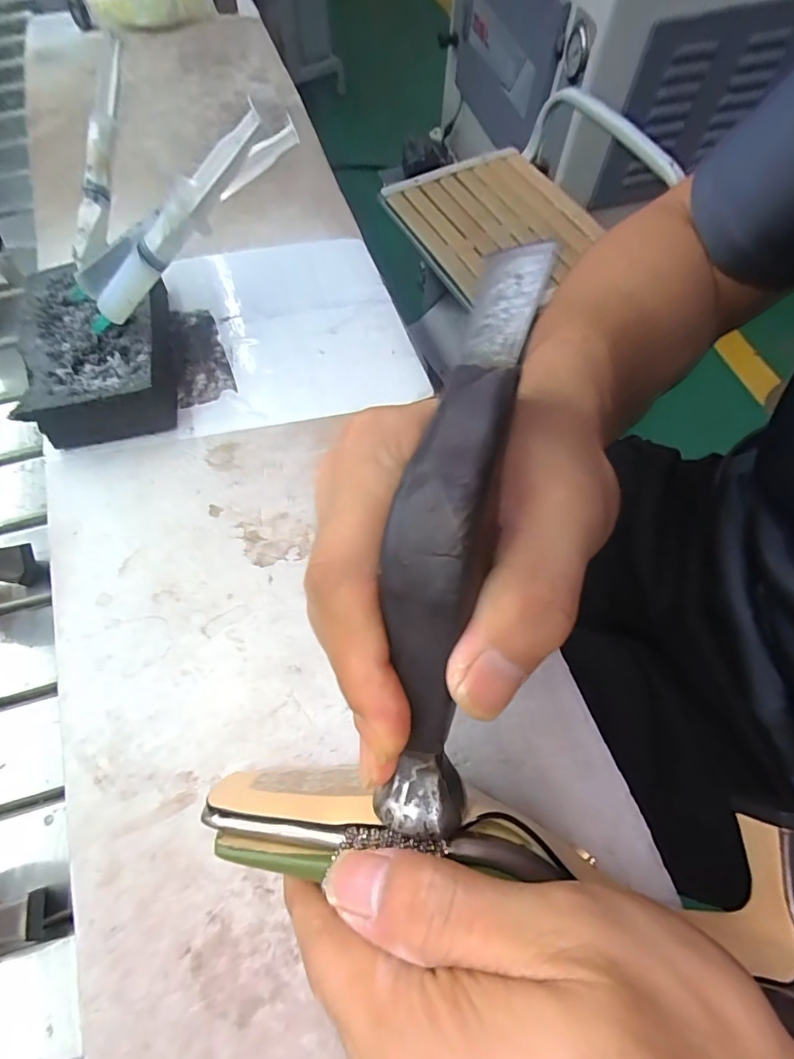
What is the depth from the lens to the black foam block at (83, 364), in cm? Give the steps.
Opposite edges: (68, 265), (68, 450)
Actual size across the view: about 11.7 cm
Size in the image = 450 - 265 = 185 px
Focal length: about 480 px
Distance from the camera = focal length * actual size / size in the image = 480 * 11.7 / 185 = 30.4 cm
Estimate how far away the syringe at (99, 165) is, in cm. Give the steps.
Opposite edges: (114, 33), (85, 268)
Actual size across the view: about 14.6 cm
Size in the image = sqrt((114 - 85)^2 + (268 - 33)^2) = 237 px
Distance from the camera = focal length * actual size / size in the image = 480 * 14.6 / 237 = 29.6 cm
